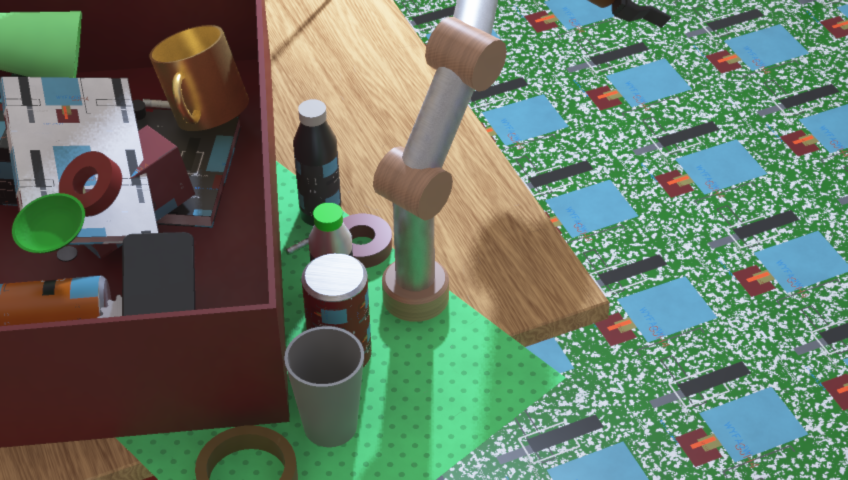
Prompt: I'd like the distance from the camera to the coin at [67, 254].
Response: around 1.74 m

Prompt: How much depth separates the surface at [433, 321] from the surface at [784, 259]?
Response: around 0.95 m

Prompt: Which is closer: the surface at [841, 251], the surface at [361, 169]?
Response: the surface at [361, 169]

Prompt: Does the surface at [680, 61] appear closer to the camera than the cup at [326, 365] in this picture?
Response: nope

